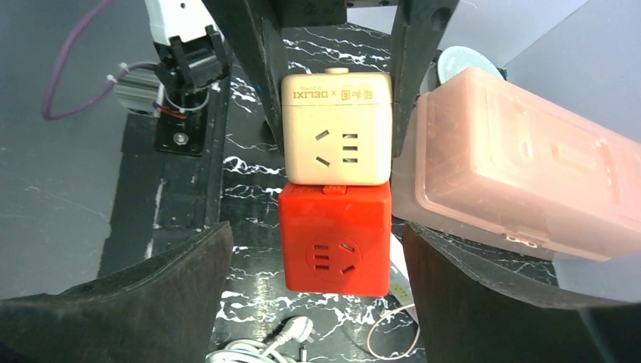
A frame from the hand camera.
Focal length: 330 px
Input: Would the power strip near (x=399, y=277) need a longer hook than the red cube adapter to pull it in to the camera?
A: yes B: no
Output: A: yes
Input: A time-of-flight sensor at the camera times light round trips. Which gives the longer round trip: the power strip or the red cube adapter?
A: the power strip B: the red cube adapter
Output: A: the power strip
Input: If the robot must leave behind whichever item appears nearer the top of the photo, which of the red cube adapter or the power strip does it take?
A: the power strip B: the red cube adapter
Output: A: the power strip
